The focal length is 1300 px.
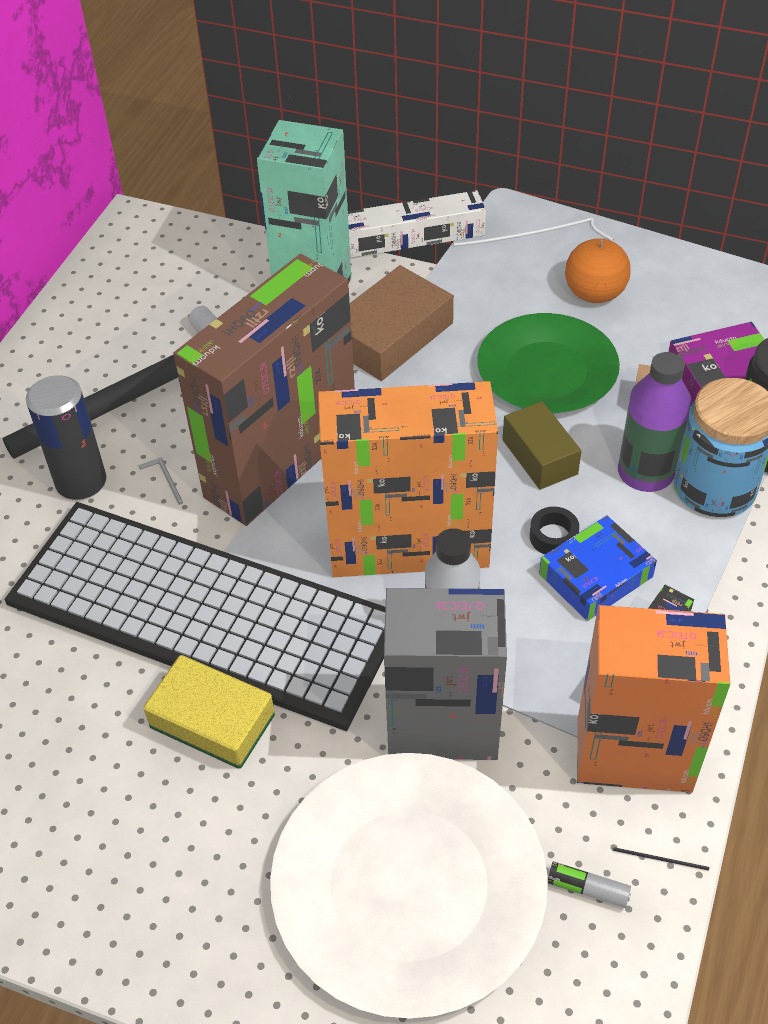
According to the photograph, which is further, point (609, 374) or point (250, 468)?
point (609, 374)

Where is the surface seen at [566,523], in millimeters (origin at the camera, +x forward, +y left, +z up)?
(1279, -180, -11)

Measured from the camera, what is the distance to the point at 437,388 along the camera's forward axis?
3.742 feet

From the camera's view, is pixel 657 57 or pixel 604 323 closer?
pixel 604 323

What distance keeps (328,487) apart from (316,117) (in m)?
0.857

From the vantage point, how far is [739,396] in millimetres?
1226

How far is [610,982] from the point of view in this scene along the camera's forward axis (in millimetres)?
1008

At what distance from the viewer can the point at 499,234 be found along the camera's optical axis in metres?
1.573

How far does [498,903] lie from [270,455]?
1.567ft

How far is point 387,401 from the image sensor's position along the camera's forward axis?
44.57 inches

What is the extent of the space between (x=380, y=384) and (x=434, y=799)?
500 mm

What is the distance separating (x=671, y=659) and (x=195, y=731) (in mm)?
411

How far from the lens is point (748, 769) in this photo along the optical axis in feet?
5.937

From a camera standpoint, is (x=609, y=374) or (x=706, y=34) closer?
(x=609, y=374)

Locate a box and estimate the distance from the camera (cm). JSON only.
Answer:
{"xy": [406, 473], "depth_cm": 114.2}

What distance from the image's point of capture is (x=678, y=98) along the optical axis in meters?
1.603

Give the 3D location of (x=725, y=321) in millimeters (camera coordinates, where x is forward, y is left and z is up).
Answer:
(1468, -386, 216)

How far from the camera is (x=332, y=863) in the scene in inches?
42.14
